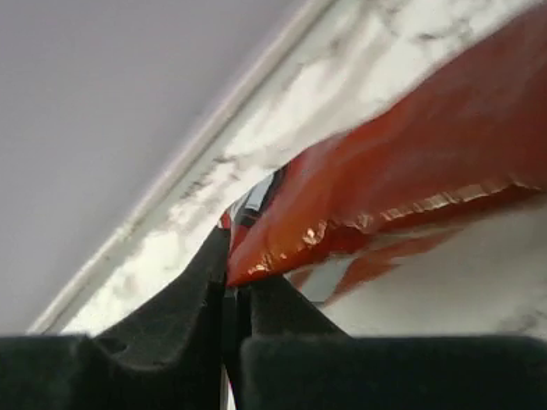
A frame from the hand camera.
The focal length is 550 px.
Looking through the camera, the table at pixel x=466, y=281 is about 10 inches away.
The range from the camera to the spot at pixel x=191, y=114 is 17 inches.
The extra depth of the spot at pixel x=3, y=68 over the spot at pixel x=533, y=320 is 4 inches.
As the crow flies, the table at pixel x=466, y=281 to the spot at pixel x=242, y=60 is 9 inches.
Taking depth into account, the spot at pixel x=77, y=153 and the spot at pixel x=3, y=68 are 4 inches apart.
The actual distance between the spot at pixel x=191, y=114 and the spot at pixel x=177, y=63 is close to 2 inches.
